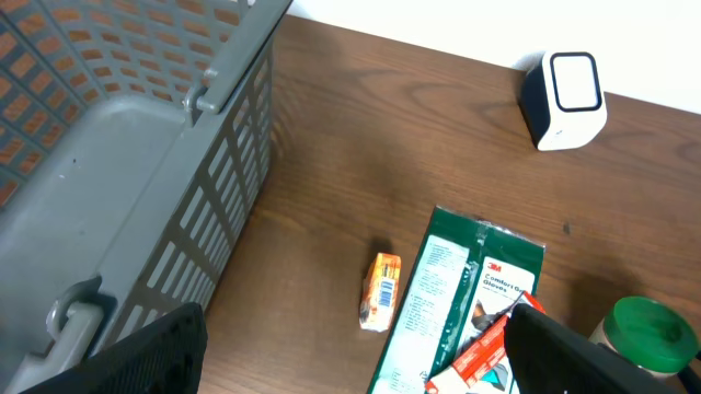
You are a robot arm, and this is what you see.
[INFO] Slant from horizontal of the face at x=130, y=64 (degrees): 88
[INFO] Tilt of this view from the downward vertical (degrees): 25
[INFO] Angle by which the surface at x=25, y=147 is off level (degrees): 90
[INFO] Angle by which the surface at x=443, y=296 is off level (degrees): 8
